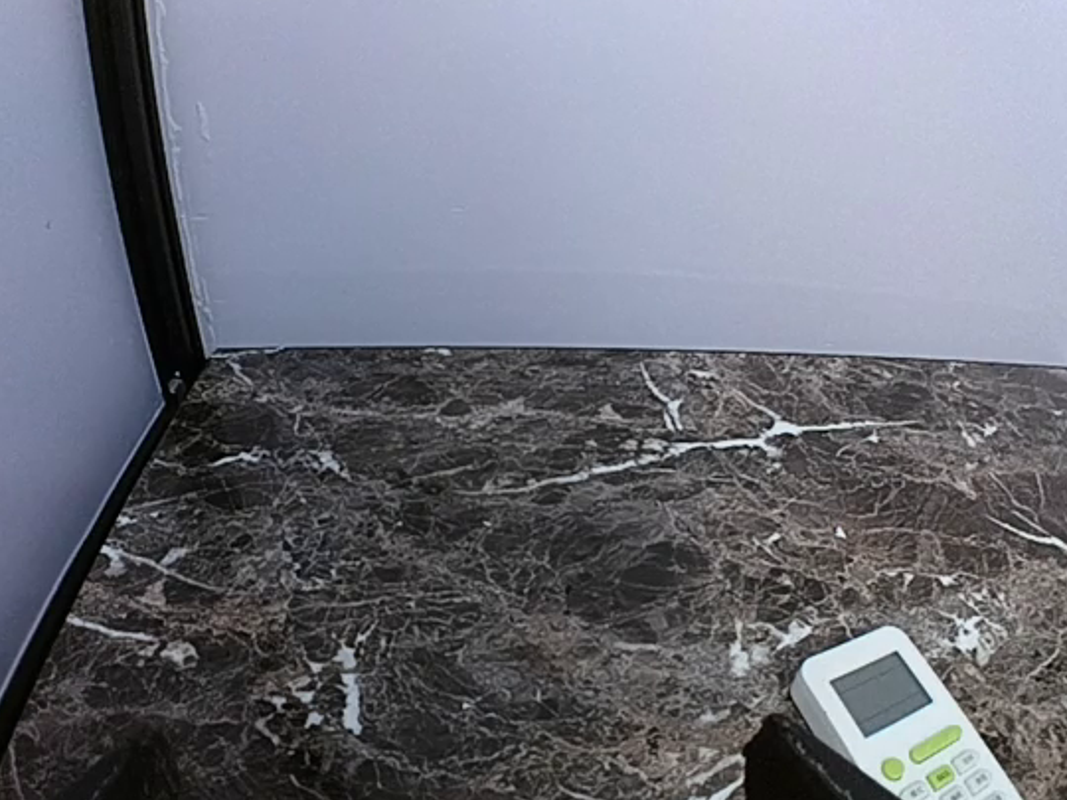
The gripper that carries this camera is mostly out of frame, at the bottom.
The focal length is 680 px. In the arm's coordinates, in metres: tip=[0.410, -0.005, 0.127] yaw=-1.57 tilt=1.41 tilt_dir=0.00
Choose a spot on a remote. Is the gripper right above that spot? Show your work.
Remote: pixel (868, 694)
Going straight down, the gripper lands: below the picture
Gap right in the picture ≈ 0.146 m
Gap up in the picture ≈ 0.064 m
Picture right, in the arm's axes = (cos(yaw), sin(yaw)) = (cos(-1.57), sin(-1.57)) = (0.001, -1.000)
Picture up, in the arm's axes = (-sin(yaw), cos(yaw)) = (1.000, 0.001)
Move = gap right * picture right + gap up * picture up = 0.146 * (0.001, -1.000) + 0.064 * (1.000, 0.001) = (0.064, -0.146) m
Target = tip + move = (0.410, -0.005) + (0.064, -0.146) = (0.474, -0.151) m
Length of the move = sqrt(0.064^2 + (-0.146)^2) = 0.159 m
Lined up (within 0.02 m)? 0.159 >= 0.02, so no
